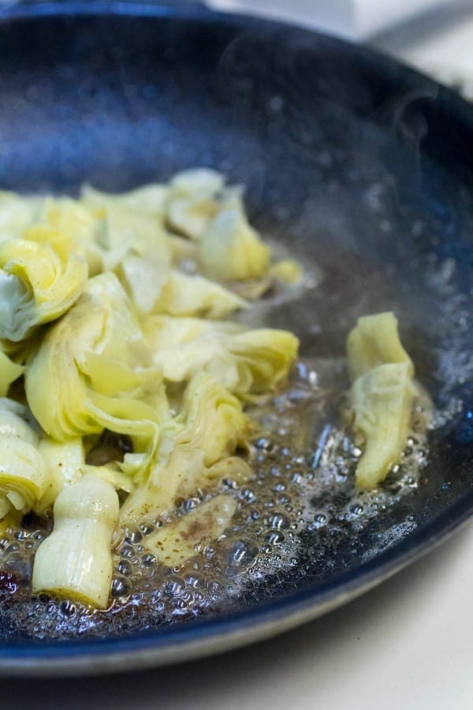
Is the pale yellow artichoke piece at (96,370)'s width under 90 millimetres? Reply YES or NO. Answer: YES.
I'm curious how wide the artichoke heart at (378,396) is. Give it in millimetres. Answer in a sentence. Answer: The estimated width of the artichoke heart at (378,396) is 16 millimetres.
